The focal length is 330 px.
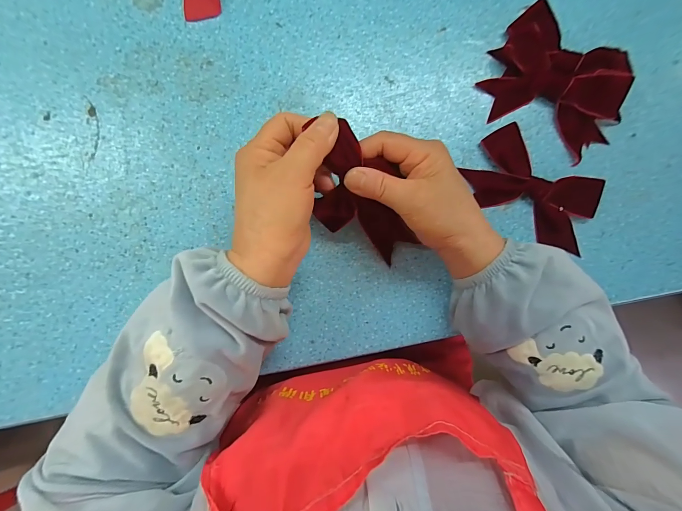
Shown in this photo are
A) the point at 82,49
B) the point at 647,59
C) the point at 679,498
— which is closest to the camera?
the point at 679,498

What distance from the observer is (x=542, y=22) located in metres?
0.309

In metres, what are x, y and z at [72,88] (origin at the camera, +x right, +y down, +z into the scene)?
(-0.242, -0.151, 0.301)

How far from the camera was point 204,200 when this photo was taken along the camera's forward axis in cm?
31.2

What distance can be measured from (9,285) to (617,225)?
1.900 ft

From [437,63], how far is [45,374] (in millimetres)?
465

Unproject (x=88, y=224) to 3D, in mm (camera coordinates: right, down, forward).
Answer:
(-229, -29, 306)

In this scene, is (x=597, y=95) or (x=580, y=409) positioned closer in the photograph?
(x=580, y=409)

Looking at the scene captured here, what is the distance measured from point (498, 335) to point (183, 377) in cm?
23.4

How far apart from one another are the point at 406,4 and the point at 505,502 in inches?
16.16

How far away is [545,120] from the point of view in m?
0.329

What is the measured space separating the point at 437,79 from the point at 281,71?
0.152m

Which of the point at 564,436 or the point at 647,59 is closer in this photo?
the point at 564,436

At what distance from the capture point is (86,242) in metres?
0.306

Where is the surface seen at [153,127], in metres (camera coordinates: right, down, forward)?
(-0.172, -0.118, 0.306)

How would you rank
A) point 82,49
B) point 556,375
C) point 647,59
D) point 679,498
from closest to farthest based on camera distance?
point 679,498 < point 556,375 < point 82,49 < point 647,59

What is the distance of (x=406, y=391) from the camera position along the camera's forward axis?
263mm

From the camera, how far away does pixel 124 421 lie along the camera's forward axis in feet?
0.738

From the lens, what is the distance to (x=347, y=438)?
22.2 centimetres

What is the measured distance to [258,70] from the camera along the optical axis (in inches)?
12.31

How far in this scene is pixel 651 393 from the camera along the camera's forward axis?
0.260 metres

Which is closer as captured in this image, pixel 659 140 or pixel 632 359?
pixel 632 359

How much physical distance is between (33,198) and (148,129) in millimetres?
118
